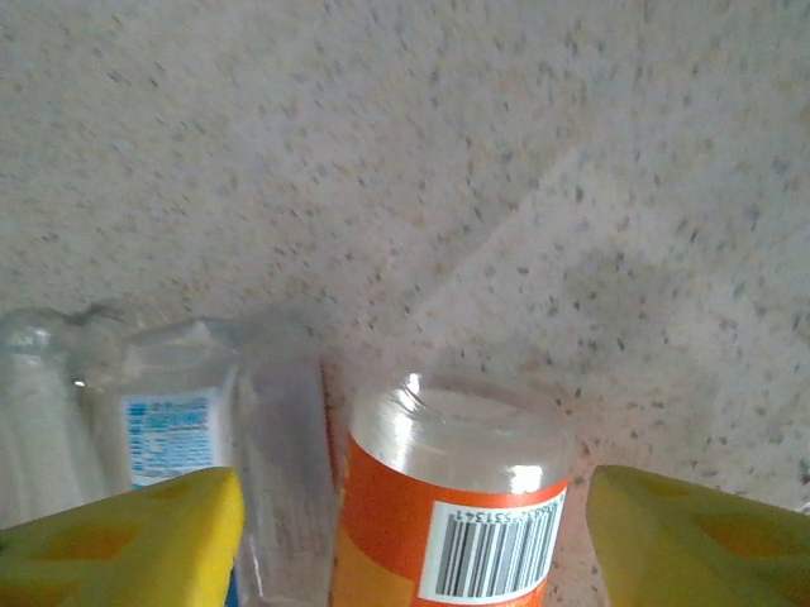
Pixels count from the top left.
Input: For this frame, decide whether the end effector is aligned with the orange bottle seen at (449, 507) to within 30 mm. Return a boolean.
Output: True
Input: Relative move from jaws to the barcode seen at (489, 553)?
Output: The move is 16 mm to the right, 21 mm down and 3 mm forward.
Input: How far ahead along the tool axis is the orange bottle seen at (449, 507) from the TCP?
Output: 6 mm.
